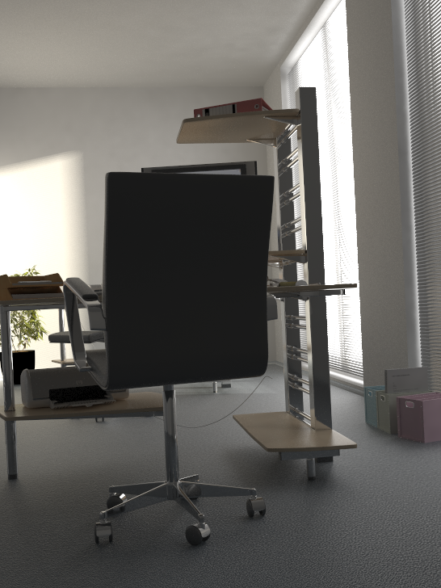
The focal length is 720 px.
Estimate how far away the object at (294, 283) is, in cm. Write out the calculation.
Opposite edges: (278, 283), (307, 283)
True span ≈ 11.8 cm
Apparent span = 307 − 278 = 29 px
Distance from the camera = focal length × true span / apparent span = 720 × 11.8 / 29 = 293.0 cm
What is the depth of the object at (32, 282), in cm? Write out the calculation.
Opposite edges: (17, 283), (51, 282)
True span ≈ 14.4 cm
Apparent span = √((51 − 17)² + (283 − 282)²) = 34 px
Distance from the camera = focal length × true span / apparent span = 720 × 14.4 / 34 = 304.9 cm
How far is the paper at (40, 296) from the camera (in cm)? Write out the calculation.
Opposite edges: (11, 296), (63, 295)
True span ≈ 22.4 cm
Apparent span = √((63 − 11)² + (296 − 295)²) = 52 px
Distance from the camera = focal length × true span / apparent span = 720 × 22.4 / 52 = 310.2 cm
